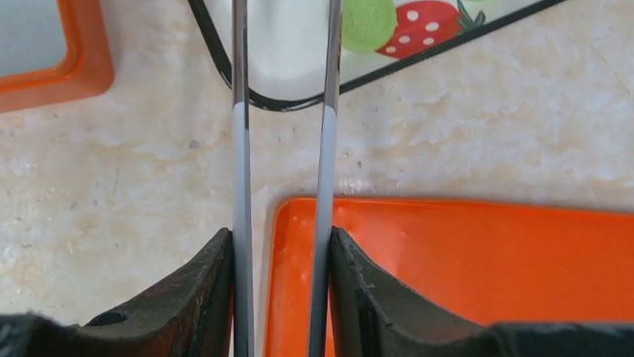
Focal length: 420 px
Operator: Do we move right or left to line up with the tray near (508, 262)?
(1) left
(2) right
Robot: (2) right
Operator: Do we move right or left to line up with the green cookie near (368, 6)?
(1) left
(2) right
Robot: (2) right
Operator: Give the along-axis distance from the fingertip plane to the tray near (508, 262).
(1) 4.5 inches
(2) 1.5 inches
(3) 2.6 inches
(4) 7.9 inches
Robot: (3) 2.6 inches
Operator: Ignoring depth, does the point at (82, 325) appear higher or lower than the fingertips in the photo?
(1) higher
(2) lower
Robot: (2) lower
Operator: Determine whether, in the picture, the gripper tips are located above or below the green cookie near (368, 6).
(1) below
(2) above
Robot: (1) below
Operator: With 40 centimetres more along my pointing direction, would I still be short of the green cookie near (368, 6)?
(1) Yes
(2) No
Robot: (2) No
